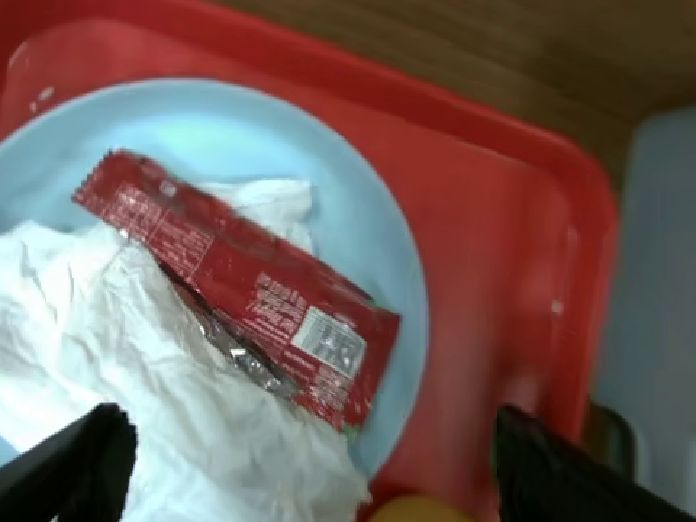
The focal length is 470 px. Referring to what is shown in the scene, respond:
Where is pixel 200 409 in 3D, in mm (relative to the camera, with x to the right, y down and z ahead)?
(-55, 55, 170)

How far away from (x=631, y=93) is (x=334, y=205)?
0.208m

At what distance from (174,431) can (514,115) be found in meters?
0.226

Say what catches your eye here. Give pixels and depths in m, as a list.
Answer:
- red sauce packet (239,276): 0.176 m
- crumpled white napkin (96,348): 0.163 m
- light blue plate (348,210): 0.207 m

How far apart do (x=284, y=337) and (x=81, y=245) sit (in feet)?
0.268

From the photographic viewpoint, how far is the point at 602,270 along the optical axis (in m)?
0.256

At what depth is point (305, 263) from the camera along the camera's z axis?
0.193m

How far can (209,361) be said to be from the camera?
0.175m

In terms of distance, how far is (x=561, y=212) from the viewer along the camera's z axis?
0.865ft

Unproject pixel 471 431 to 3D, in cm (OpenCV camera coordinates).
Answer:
(6.4, 8.8, 24.8)

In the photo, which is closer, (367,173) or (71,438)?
(71,438)

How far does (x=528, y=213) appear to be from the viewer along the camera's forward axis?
0.260m

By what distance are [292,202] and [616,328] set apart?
0.187m

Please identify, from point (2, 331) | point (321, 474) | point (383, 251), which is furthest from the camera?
point (383, 251)

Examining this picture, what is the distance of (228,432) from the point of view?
0.173 metres

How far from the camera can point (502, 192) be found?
0.832 ft

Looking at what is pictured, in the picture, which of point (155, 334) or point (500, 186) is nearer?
point (155, 334)

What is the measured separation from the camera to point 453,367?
0.799ft
